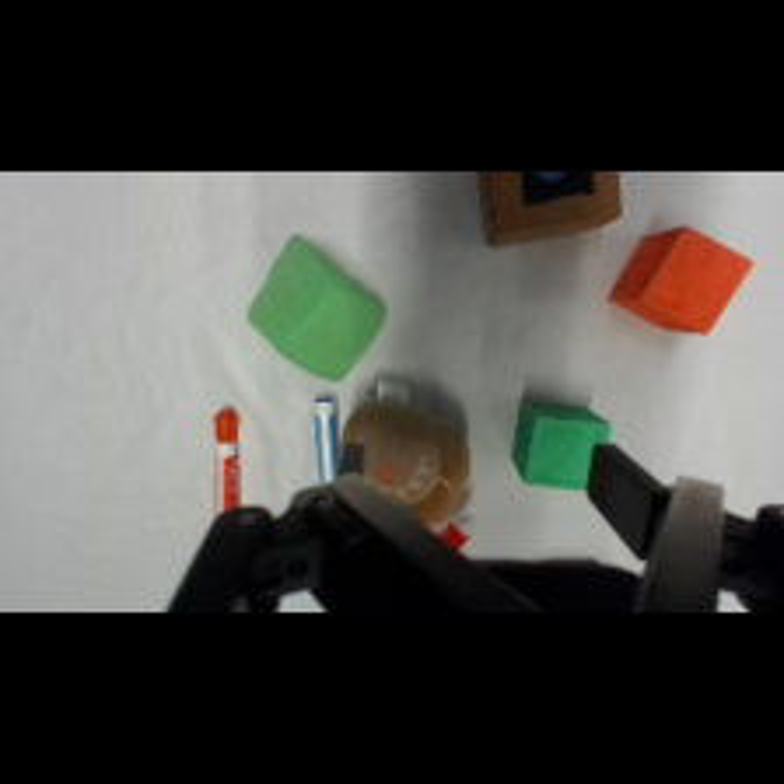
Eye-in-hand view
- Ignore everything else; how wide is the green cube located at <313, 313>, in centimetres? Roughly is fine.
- about 9 cm
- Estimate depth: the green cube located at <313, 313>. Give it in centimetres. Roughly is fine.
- about 31 cm
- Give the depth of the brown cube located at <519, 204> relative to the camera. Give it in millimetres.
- about 296 mm
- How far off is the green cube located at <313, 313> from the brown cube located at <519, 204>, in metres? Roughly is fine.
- about 0.16 m
